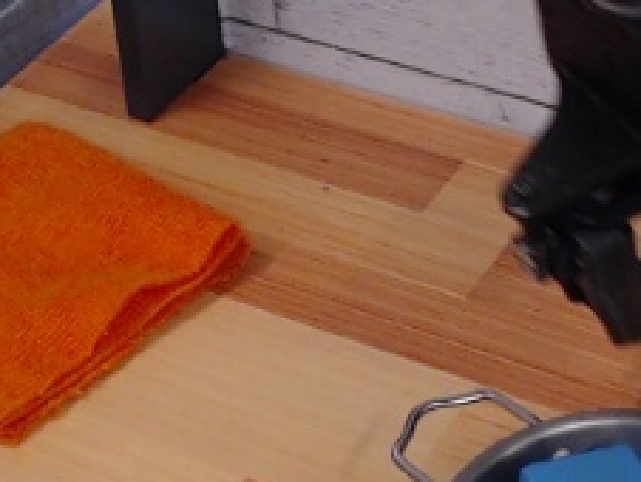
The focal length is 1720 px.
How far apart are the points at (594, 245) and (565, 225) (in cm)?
0.9
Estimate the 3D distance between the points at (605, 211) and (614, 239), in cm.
0.8
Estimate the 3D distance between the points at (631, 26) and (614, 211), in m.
0.053
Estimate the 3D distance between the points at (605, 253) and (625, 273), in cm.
1.2
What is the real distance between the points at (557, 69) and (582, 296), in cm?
6.5
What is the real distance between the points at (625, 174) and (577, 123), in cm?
2.1
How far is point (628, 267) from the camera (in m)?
0.429
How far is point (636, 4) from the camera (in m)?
0.374
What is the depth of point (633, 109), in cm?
41.1
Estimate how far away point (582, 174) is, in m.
0.409
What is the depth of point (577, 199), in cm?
41.9
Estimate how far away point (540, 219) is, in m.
0.415
